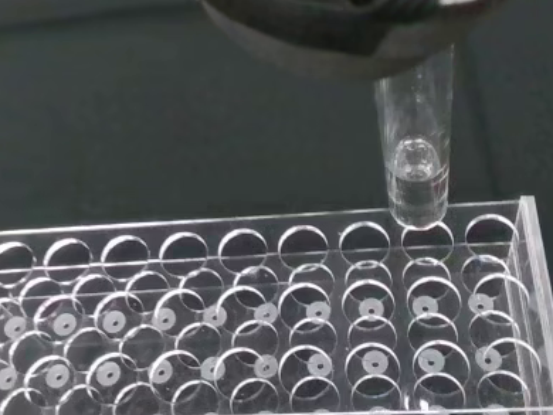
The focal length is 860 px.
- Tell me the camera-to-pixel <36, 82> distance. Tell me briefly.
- It's roughly 498 mm from the lens.
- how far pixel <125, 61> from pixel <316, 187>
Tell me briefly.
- roughly 144 mm
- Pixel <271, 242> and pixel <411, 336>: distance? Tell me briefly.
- Straight line: 80 mm.
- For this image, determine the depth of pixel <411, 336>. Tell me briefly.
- Roughly 390 mm.
